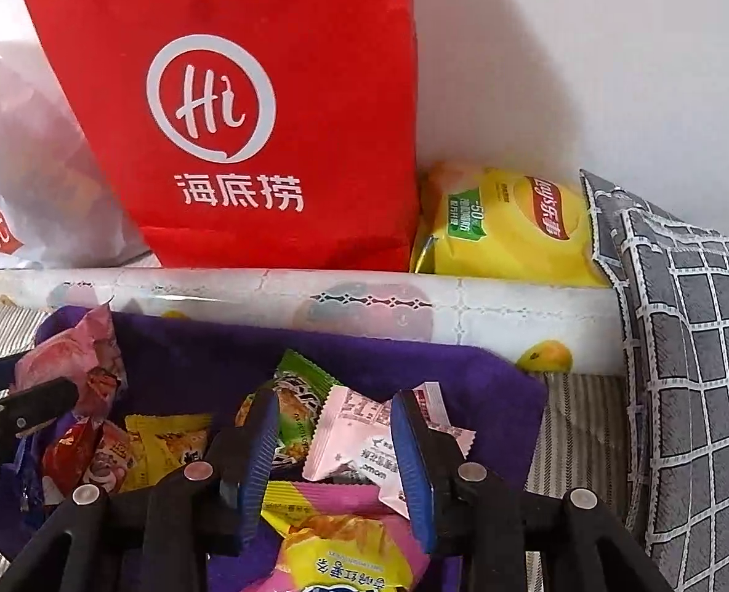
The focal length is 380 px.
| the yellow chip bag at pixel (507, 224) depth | 259 mm |
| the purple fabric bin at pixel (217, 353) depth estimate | 236 mm |
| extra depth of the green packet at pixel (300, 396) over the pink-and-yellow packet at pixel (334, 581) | 79 mm |
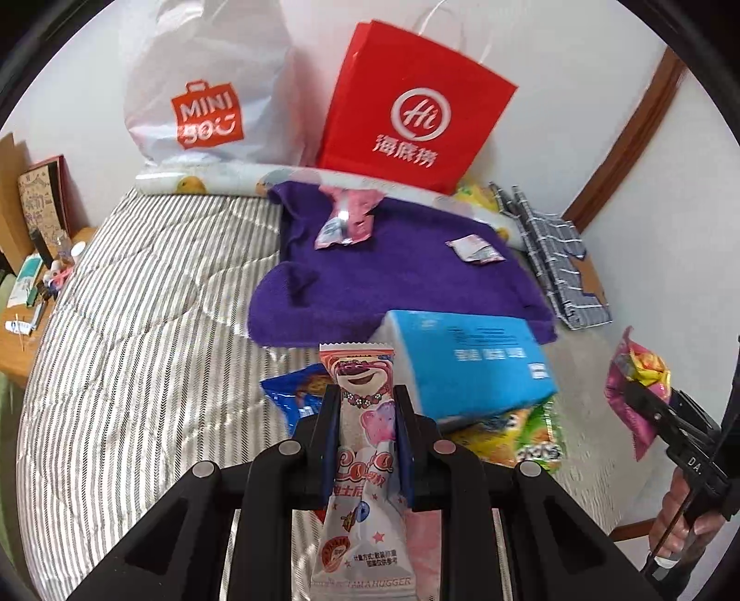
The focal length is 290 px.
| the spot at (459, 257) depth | 381 mm |
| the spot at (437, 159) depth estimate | 380 mm |
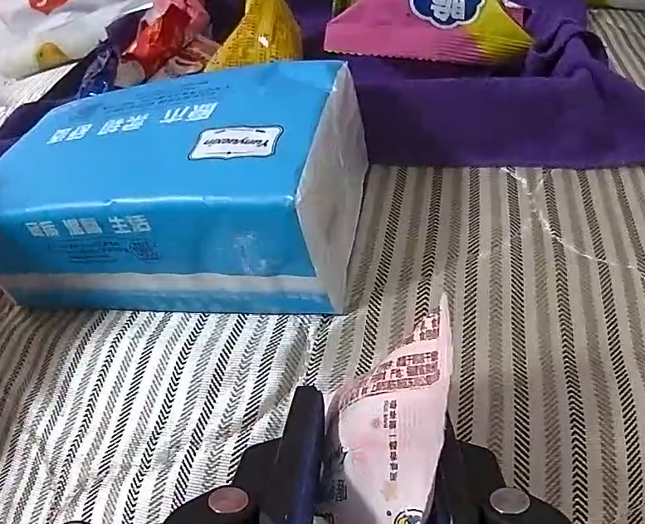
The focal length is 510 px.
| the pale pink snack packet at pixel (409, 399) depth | 89 mm |
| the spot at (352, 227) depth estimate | 190 mm |
